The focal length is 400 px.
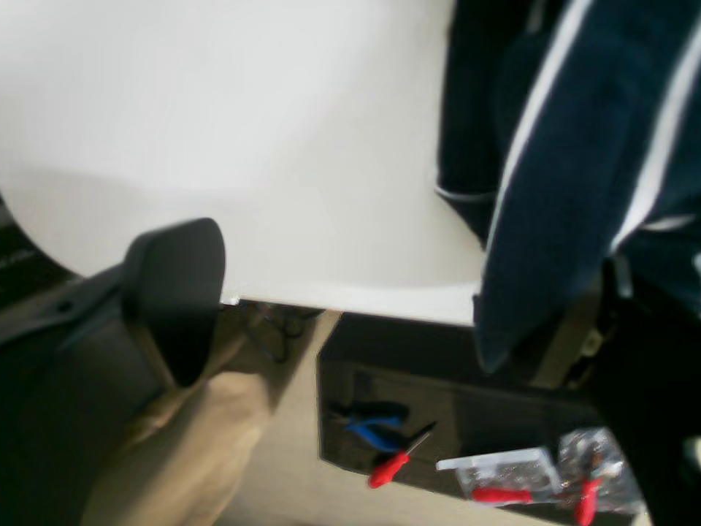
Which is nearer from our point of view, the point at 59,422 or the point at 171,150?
the point at 59,422

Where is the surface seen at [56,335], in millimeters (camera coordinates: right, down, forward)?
(-45, 11, 64)

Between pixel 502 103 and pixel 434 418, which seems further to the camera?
pixel 434 418

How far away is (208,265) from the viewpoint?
9.7 centimetres

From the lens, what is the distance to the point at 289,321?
27.45 inches

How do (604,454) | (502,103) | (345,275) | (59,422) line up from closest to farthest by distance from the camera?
(59,422)
(502,103)
(345,275)
(604,454)

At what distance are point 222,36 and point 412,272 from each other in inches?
4.55

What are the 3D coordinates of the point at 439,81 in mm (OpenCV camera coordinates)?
(30, -60, 131)

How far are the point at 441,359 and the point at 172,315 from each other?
1.642ft

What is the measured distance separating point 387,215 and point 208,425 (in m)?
0.504

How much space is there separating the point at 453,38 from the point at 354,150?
1.96 inches

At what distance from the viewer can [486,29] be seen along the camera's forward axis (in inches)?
4.75

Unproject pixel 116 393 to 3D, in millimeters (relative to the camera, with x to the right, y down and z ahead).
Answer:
(-42, 23, 73)

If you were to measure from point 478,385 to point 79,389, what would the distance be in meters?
0.514

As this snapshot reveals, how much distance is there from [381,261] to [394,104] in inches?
2.40

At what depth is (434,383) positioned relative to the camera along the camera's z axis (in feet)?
1.737

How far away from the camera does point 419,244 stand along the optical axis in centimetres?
15.6

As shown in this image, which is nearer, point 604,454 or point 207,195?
point 207,195

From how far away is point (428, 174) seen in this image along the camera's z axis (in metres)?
0.144

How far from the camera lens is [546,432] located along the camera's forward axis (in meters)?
0.493

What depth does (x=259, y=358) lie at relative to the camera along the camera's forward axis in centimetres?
67.1

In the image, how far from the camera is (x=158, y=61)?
16.6cm

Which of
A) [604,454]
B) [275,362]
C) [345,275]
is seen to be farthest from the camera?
[275,362]
